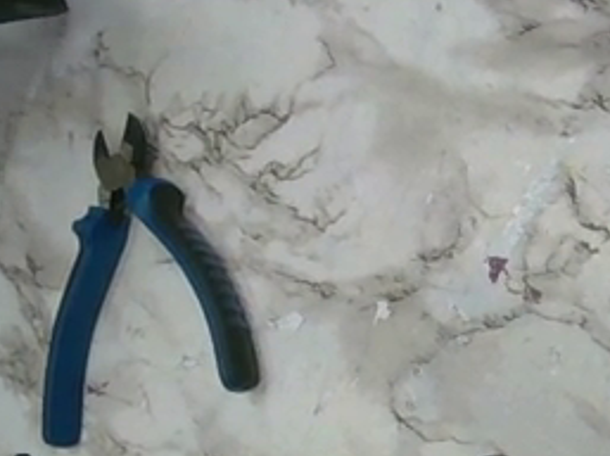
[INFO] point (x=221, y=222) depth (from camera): 0.402 m
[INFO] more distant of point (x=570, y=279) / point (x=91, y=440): point (x=91, y=440)
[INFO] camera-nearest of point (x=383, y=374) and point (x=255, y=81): point (x=383, y=374)
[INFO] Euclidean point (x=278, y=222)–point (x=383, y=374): 0.084 m
